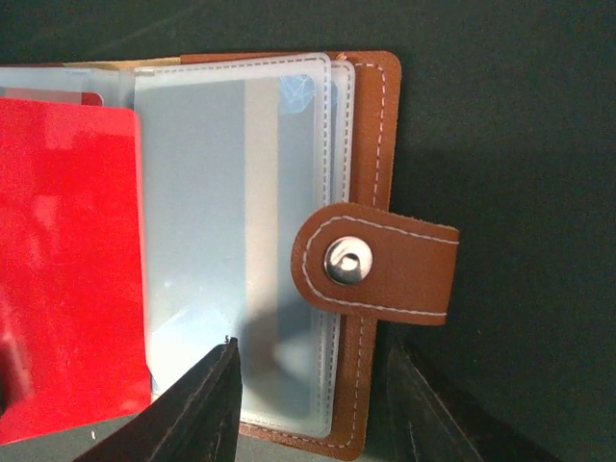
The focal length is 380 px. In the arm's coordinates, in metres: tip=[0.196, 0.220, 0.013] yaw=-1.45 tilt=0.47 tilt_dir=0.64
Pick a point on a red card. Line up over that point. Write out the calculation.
Red card: at (67, 279)
Spot straight below the gripper: (315, 363)
Gap right in the image ≈ -0.061 m
Gap up in the image ≈ 0.021 m
Image right, in the arm's axes = (cos(yaw), sin(yaw)) = (cos(-1.45), sin(-1.45)) = (0.121, -0.993)
Image up, in the arm's axes = (-sin(yaw), cos(yaw)) = (0.993, 0.121)
Move = gap right · image right + gap up · image up = -0.061 · (0.121, -0.993) + 0.021 · (0.993, 0.121) = (0.013, 0.063) m
Target = tip + move = (0.196, 0.220) + (0.013, 0.063) = (0.209, 0.283) m
Length of the move = √(0.013² + 0.063²) = 0.064 m
Lined up before moving (within 0.02 m)? 0.064 ≥ 0.02, so no
